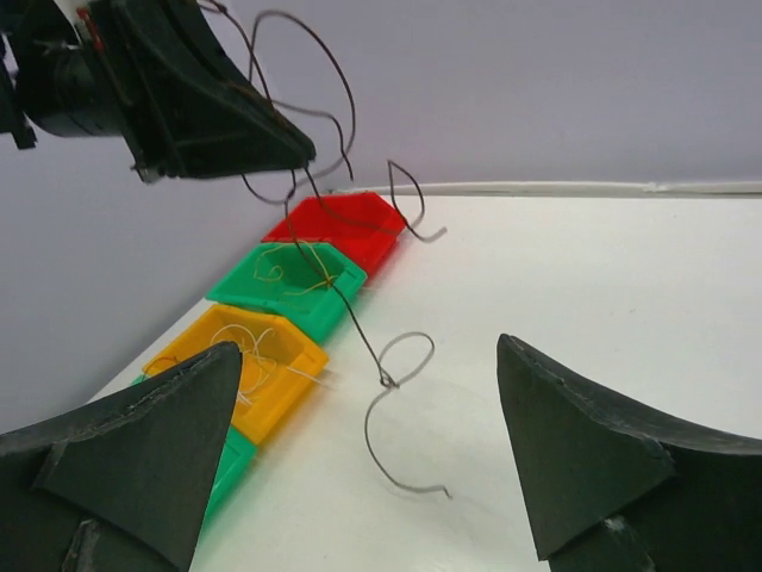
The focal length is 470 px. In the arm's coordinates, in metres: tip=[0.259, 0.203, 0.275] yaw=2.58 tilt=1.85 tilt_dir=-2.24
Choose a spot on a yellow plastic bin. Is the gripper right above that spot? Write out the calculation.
Yellow plastic bin: pixel (281, 358)
Spot straight below the gripper: below the picture
Gap right in the picture ~ -0.203 m
Gap up in the picture ~ 0.301 m
Picture right, in the arm's axes = (cos(yaw), sin(yaw)) = (cos(2.58), sin(2.58)) = (-0.846, 0.533)
Picture up, in the arm's axes = (-sin(yaw), cos(yaw)) = (-0.533, -0.846)
Move = gap right * picture right + gap up * picture up = -0.203 * (-0.846, 0.533) + 0.301 * (-0.533, -0.846) = (0.011, -0.363) m
Goal = tip + move = (0.259, 0.203) + (0.011, -0.363) = (0.270, -0.160) m
Distance to move = sqrt(0.011**2 + (-0.363)**2) = 0.363 m
Lined up (within 0.02 m)? 0.363 >= 0.02, so no
